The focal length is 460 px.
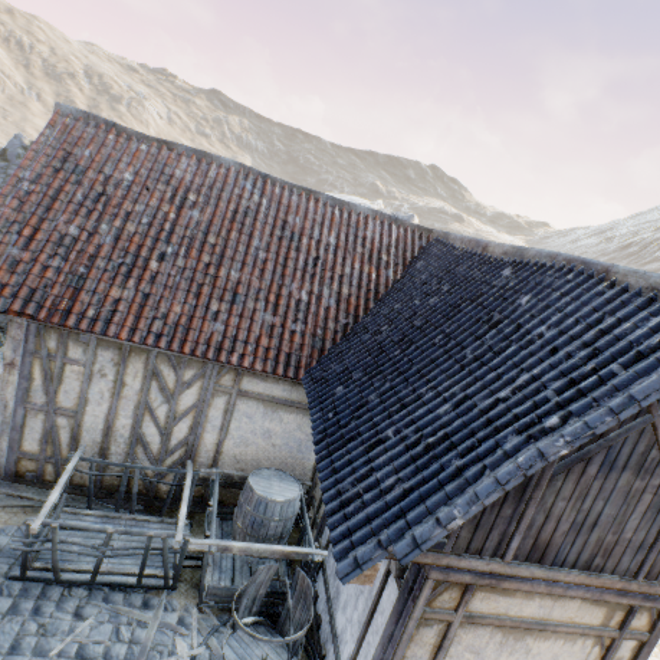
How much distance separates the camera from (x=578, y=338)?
4.45 m

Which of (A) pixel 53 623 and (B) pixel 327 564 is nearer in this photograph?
(A) pixel 53 623

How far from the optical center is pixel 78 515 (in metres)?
7.36

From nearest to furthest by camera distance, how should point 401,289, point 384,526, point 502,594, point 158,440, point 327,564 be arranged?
point 384,526 → point 502,594 → point 327,564 → point 158,440 → point 401,289

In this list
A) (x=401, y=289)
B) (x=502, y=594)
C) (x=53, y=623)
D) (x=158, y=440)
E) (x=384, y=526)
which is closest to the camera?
(x=384, y=526)

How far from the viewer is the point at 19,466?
25.2ft

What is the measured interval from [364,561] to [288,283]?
569 centimetres

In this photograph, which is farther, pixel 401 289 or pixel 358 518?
pixel 401 289

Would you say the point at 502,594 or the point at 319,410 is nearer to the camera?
the point at 502,594

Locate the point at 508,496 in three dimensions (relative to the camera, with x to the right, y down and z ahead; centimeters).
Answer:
(163, 152, 409)

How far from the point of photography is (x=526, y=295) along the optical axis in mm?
5668

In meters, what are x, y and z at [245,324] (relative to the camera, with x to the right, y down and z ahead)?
(-1.42, -0.09, 7.89)

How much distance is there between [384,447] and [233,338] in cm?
383

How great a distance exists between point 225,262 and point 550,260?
5.33m

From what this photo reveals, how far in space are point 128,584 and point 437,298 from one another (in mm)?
6100

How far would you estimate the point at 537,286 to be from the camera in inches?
223

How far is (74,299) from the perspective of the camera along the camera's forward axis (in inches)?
285

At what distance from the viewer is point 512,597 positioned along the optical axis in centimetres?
441

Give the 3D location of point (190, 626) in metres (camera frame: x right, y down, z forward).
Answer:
(-1.86, 3.98, 6.22)

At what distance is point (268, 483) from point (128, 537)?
222cm

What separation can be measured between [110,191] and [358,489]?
22.8 feet

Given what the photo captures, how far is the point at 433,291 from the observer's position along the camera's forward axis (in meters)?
7.67

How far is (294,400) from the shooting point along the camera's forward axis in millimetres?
8000
